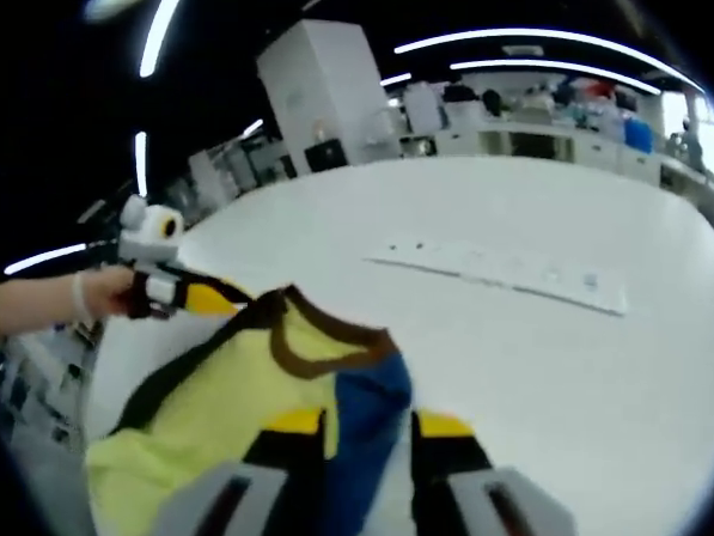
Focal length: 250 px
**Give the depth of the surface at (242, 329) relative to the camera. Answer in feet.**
About 0.8 ft.

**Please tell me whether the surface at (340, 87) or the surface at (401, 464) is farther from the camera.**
The surface at (340, 87).

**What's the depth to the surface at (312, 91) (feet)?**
About 7.2 ft.

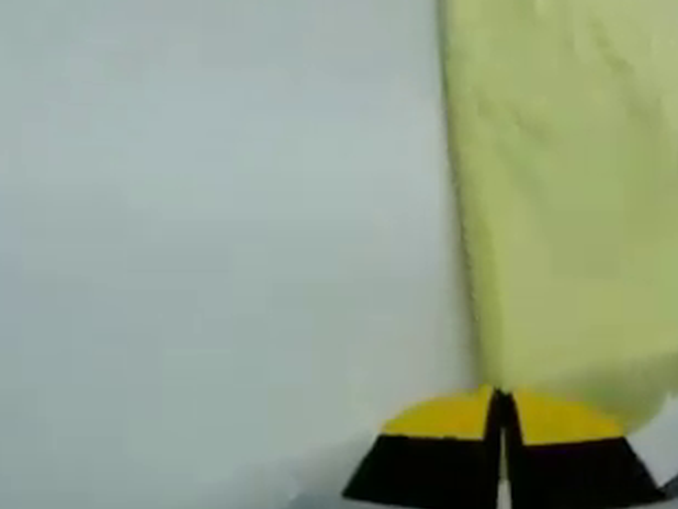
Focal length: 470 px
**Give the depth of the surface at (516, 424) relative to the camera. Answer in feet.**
About 0.3 ft.

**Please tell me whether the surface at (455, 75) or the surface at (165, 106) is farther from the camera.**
The surface at (455, 75).

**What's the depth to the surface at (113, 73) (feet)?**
About 0.4 ft.

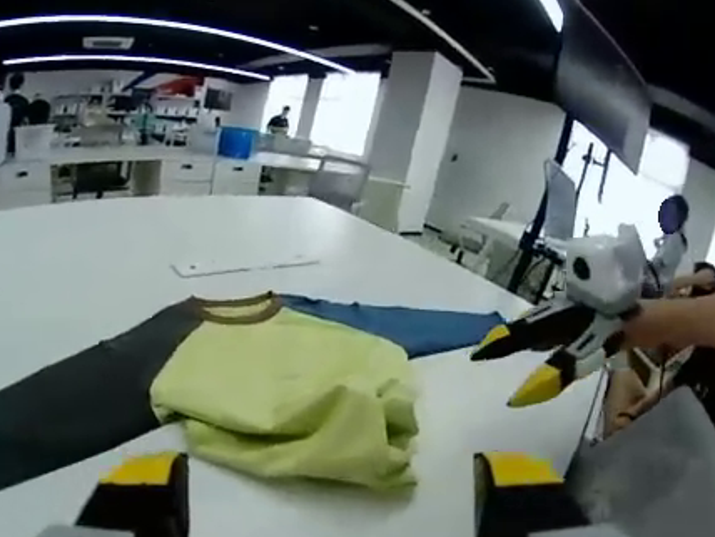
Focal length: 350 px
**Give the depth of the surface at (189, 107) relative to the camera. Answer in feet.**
About 18.2 ft.

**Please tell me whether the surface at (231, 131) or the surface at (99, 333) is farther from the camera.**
The surface at (231, 131).

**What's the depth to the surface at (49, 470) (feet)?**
About 0.5 ft.

